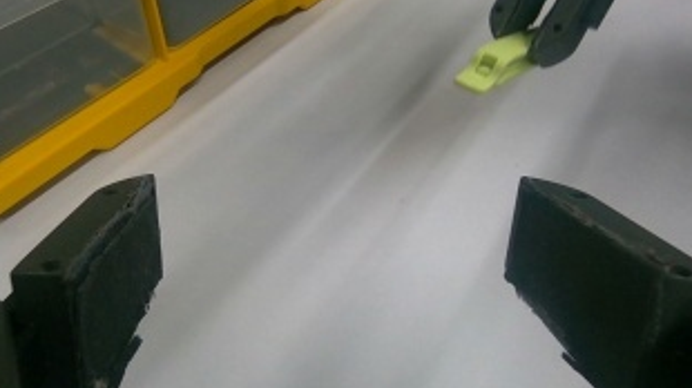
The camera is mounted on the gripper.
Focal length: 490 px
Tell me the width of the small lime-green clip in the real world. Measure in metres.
0.016 m.
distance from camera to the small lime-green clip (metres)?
0.180 m.
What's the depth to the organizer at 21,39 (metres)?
0.221 m.
